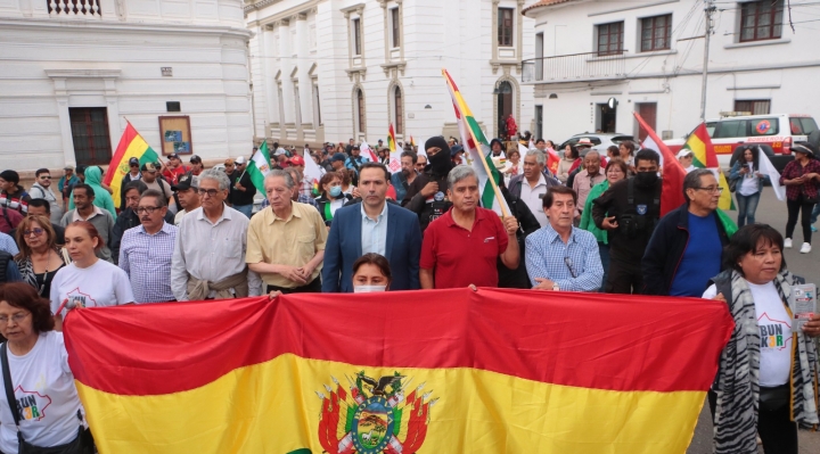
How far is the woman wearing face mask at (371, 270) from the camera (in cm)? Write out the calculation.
Edges: (371, 252), (371, 291)
True size ≈ 25.5 cm
Size in the image = 291 - 252 = 39 px
Focal length ≈ 610 px
Depth = focal length * true size / size in the image = 610 * 25.5 / 39 = 398.8 cm
